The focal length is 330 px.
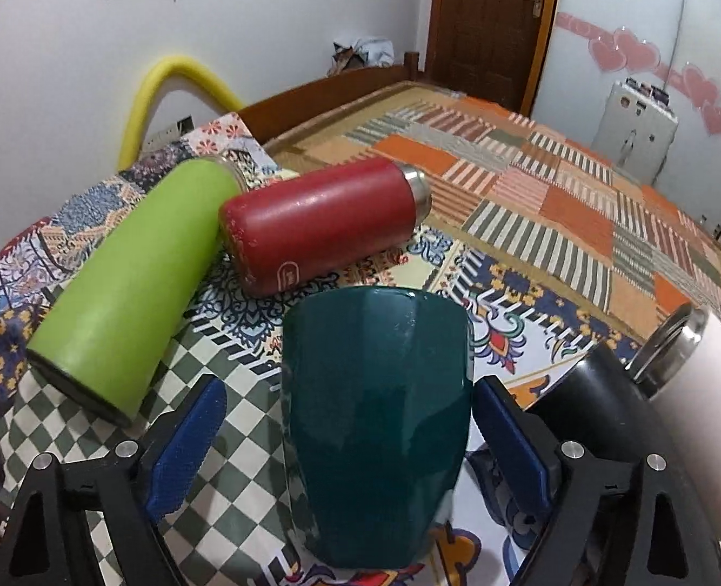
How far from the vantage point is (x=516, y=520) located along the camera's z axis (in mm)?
117

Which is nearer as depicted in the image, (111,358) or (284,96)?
(111,358)

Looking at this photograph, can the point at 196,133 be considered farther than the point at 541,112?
No

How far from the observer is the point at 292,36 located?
1211mm

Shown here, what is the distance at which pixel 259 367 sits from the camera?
0.166m

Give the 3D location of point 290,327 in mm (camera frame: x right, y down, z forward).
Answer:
(-24, 12, 111)

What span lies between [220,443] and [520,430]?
12.9 cm

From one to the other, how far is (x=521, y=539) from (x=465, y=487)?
4.2 centimetres

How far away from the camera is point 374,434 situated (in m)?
0.087

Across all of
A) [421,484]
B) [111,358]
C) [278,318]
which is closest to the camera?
[421,484]

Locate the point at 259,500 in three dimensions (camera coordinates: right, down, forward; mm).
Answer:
(-43, 91, 121)

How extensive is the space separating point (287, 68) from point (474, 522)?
1726 mm

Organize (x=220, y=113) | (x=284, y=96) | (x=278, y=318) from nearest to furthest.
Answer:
1. (x=278, y=318)
2. (x=284, y=96)
3. (x=220, y=113)

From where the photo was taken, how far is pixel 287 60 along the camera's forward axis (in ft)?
4.206

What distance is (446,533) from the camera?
11.5 cm

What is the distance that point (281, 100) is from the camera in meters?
0.660

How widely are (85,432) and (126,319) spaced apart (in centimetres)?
8.2

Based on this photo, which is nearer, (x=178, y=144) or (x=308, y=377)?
(x=308, y=377)

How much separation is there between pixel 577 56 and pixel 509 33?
784 mm

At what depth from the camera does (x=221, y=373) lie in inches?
6.37

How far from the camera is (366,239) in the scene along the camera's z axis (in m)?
0.189

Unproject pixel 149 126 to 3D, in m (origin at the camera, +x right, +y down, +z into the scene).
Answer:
(-0.750, -0.601, 0.913)

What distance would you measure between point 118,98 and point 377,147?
2.888ft
